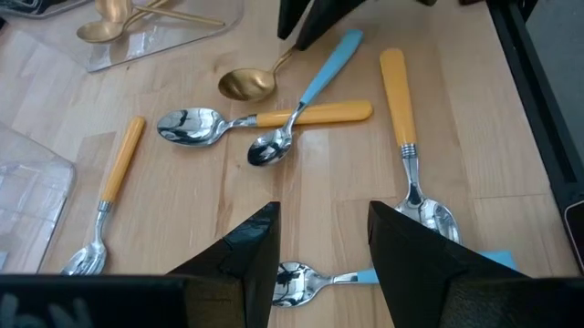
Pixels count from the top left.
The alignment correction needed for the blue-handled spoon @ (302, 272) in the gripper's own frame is 0.005m to the left and 0.079m down.
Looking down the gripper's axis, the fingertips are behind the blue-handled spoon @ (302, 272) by 0.065m.
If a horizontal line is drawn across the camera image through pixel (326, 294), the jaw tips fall above it.
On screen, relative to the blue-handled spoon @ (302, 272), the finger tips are higher.
